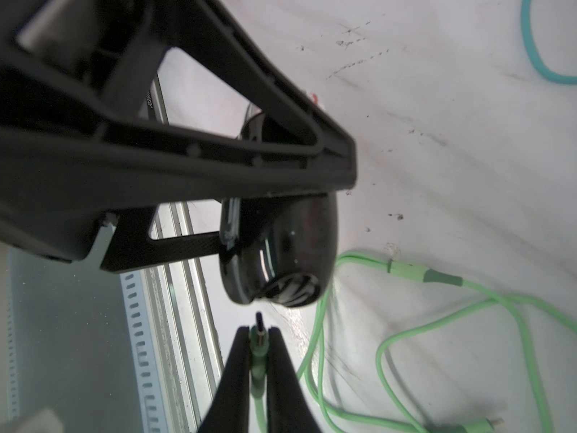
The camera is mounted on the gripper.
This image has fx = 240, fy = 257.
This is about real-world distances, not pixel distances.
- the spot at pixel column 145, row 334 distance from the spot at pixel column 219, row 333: 11.2 centimetres.
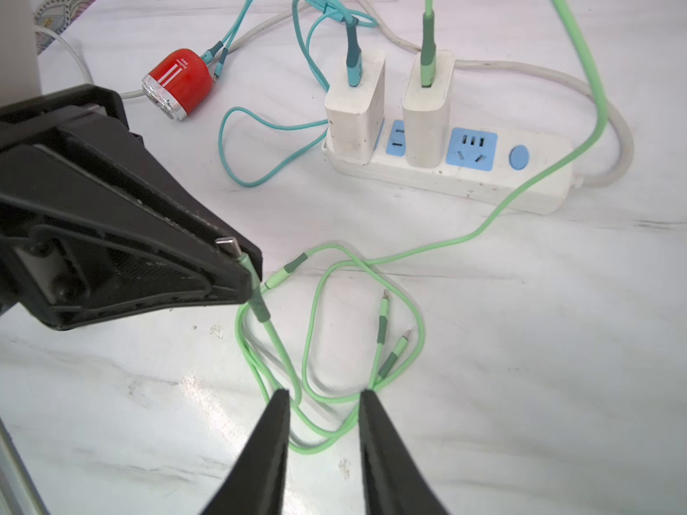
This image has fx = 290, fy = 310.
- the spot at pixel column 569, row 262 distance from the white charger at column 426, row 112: 15.4 centimetres.
